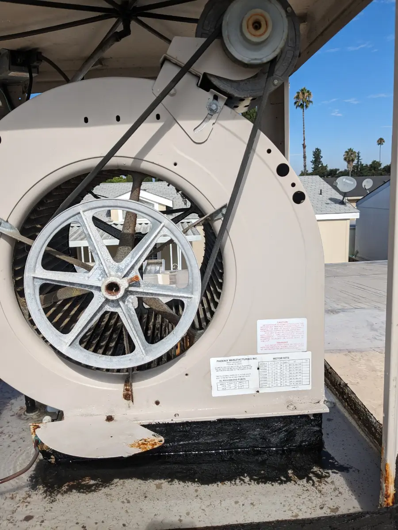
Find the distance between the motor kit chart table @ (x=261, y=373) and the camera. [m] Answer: About 0.945 meters.
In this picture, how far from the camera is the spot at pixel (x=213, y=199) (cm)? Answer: About 90.5 centimeters.
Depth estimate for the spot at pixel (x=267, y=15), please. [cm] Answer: About 87.0 centimeters.
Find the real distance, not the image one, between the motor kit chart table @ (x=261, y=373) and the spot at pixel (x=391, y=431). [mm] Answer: About 231 millimeters.
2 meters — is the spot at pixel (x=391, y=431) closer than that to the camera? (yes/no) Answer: Yes.
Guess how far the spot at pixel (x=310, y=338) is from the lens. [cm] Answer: About 94.1 centimeters.
